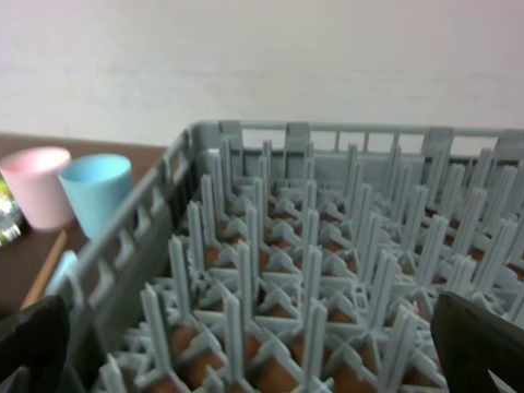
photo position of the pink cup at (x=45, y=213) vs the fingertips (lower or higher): higher
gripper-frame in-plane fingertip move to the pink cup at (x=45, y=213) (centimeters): left: 24.5 / down: 12.1
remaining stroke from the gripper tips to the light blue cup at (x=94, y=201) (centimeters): 26.8
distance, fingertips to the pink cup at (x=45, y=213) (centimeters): 40.2
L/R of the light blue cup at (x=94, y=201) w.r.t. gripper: left
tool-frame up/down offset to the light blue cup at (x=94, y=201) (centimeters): down: 9.2
